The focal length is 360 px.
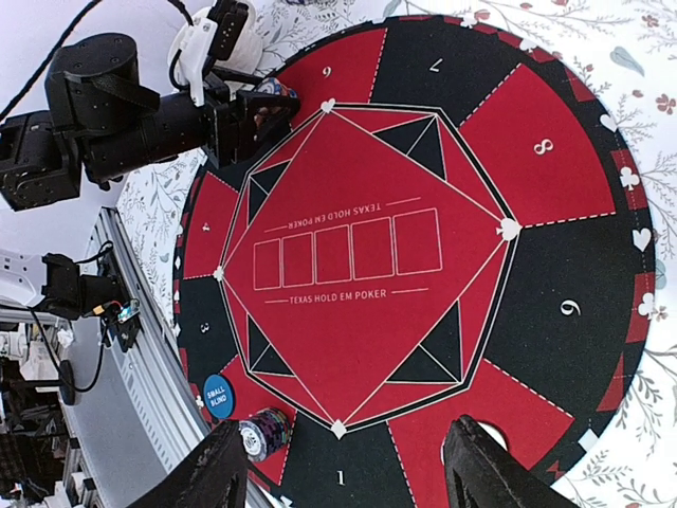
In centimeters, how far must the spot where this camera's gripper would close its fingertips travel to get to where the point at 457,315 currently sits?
16.3

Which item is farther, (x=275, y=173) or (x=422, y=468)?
(x=275, y=173)

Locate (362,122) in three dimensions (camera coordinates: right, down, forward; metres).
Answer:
(0.019, -0.114, 0.302)

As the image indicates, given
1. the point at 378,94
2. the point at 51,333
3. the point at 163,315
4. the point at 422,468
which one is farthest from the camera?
the point at 51,333

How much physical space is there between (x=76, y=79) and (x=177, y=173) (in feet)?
0.967

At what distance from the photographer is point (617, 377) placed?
17.1 centimetres

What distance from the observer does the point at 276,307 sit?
32.4 cm

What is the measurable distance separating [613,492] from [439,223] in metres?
0.233

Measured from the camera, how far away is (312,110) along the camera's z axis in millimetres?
336

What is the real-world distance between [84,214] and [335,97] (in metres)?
0.600

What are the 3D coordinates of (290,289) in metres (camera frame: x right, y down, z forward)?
(-0.044, 0.033, 0.317)

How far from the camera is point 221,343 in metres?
0.358

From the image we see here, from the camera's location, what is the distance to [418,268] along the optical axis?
10.11 inches

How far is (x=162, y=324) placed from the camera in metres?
0.433

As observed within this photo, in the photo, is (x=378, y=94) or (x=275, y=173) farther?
(x=275, y=173)

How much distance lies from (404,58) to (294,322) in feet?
0.834

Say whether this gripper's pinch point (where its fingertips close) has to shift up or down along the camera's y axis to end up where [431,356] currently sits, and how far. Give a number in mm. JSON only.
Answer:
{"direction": "down", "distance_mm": 21}

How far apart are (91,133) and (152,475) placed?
0.476 metres

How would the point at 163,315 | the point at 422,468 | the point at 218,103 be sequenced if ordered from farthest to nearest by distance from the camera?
the point at 163,315, the point at 218,103, the point at 422,468

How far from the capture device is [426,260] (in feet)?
0.833

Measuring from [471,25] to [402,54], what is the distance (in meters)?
0.068

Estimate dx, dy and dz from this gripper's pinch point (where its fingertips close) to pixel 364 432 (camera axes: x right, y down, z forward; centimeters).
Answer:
(1.8, 8.8, 16.5)

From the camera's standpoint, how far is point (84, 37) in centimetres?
41.2

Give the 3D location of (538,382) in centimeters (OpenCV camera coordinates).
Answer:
(12.8, 8.4, 19.9)

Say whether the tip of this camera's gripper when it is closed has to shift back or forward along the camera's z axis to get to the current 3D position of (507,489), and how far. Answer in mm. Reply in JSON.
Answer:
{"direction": "back", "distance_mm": 38}

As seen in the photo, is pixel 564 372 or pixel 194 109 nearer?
pixel 564 372

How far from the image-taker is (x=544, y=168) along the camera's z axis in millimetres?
216
